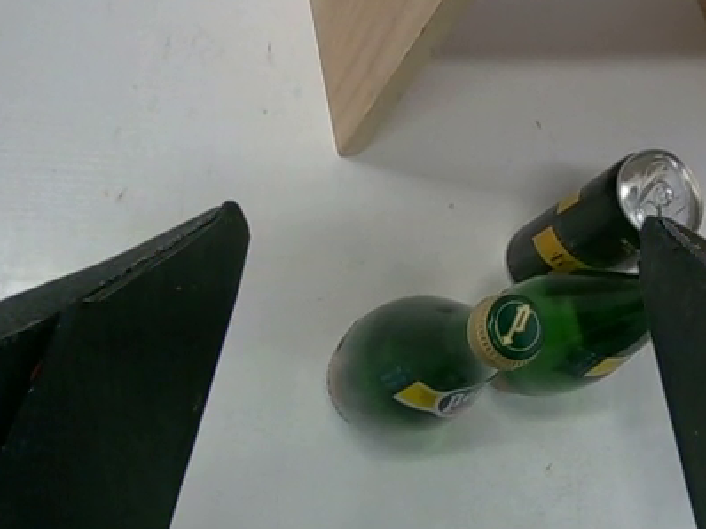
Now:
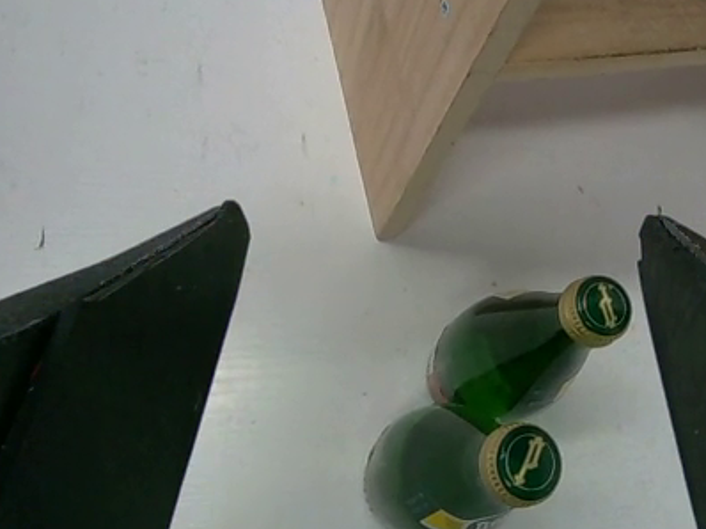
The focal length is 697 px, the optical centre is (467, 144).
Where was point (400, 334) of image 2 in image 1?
[357, 247]
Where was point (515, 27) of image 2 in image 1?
out of view
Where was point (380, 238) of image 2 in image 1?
[342, 154]
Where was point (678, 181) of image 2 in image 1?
[630, 127]
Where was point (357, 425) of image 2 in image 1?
[311, 330]
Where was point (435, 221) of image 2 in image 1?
[397, 141]
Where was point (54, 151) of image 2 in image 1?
[6, 35]
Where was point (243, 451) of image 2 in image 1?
hidden
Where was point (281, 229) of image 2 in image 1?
[242, 136]
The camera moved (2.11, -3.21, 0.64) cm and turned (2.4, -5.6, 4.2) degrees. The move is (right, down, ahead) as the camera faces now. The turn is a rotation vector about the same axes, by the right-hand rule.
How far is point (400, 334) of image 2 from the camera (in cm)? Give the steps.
In image 1: (357, 247)
Lens distortion: small
Corrected for the turn = (357, 247) rotated by (-2.4, 5.6, -4.2) degrees = (434, 281)
Shift in y = 281 - 334 = -53 px
Pixels from centre = 281 - 144 = 137 px
Depth = (focal length * move down - pixels from centre * move ahead) / shift = (697 * (-3.21) - 137 * 0.64) / (-53) = (-2237.37 - 87.68) / (-53) = -2325.05 / (-53) = 43.9 cm
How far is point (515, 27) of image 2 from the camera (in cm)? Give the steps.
In image 1: out of view, so can't triangulate
Depth: about 26.1 cm
